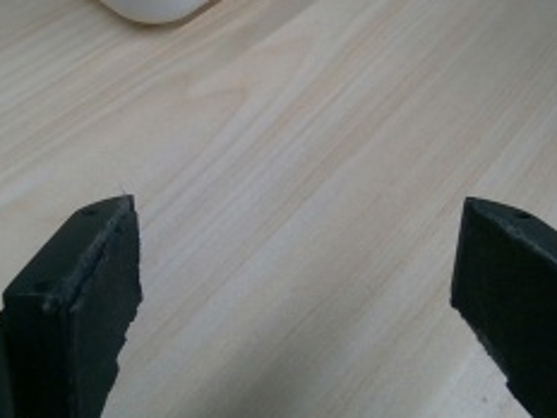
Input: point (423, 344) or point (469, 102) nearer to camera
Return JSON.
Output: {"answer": "point (423, 344)"}
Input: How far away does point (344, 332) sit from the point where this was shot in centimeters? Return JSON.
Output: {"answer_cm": 15.7}
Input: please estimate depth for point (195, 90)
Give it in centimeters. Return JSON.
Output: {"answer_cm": 19.9}
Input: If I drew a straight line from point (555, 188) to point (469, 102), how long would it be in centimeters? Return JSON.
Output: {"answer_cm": 4.6}
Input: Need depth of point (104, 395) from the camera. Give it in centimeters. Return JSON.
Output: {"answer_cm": 7.9}
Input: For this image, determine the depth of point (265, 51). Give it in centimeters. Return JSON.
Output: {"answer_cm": 21.4}
